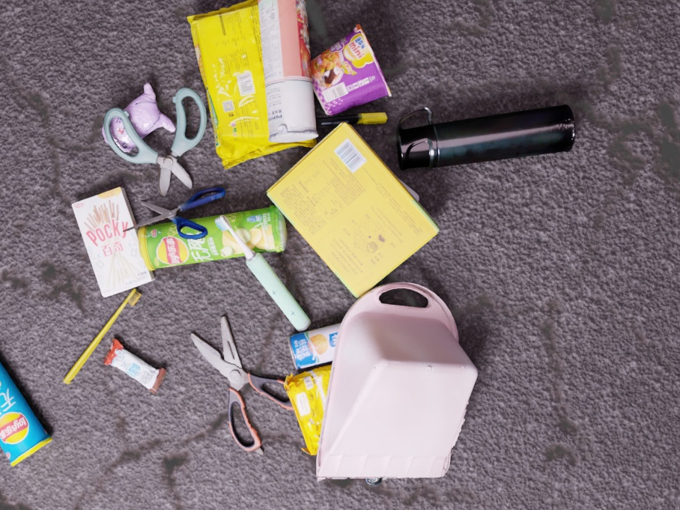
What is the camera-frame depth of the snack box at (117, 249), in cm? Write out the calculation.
Edges: (97, 195), (128, 290)
Real size across the line of sight ≈ 15.8 cm
Size in pixels = √((128 − 97)² + (290 − 195)²) = 100 px
Focal length ≈ 690 px
Depth = focal length × real size ÷ size in pixels = 690 × 15.8 ÷ 100 = 109.0 cm
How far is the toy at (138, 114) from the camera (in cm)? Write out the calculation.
Edges: (117, 146), (166, 116)
Real size across the line of sight ≈ 9.0 cm
Size in pixels = √((166 − 117)² + (146 − 116)²) = 57 px
Depth = focal length × real size ÷ size in pixels = 690 × 9.0 ÷ 57 = 108.9 cm
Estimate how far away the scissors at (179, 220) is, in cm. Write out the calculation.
Edges: (124, 230), (224, 189)
Real size across the line of sight ≈ 16.5 cm
Size in pixels = √((224 − 124)² + (230 − 189)²) = 108 px
Depth = focal length × real size ÷ size in pixels = 690 × 16.5 ÷ 108 = 105.4 cm
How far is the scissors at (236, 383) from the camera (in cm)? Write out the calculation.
Edges: (195, 333), (244, 450)
Real size across the line of sight ≈ 20.0 cm
Size in pixels = √((244 − 195)² + (450 − 333)²) = 127 px
Depth = focal length × real size ÷ size in pixels = 690 × 20.0 ÷ 127 = 108.7 cm
